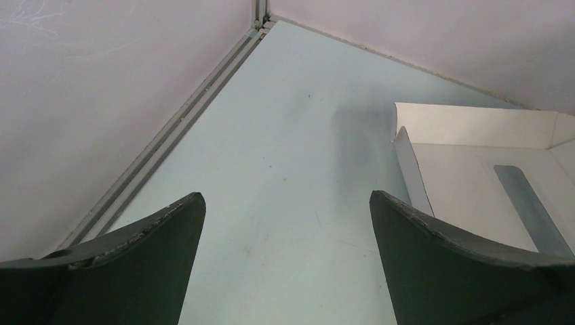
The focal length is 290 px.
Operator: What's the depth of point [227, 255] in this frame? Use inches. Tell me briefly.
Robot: Maybe 14.3 in.
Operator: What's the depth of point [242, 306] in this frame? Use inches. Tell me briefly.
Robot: Maybe 13.2 in.
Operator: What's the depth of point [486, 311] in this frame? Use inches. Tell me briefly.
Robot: Maybe 2.5 in.
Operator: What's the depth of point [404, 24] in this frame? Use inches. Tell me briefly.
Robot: Maybe 21.9 in.
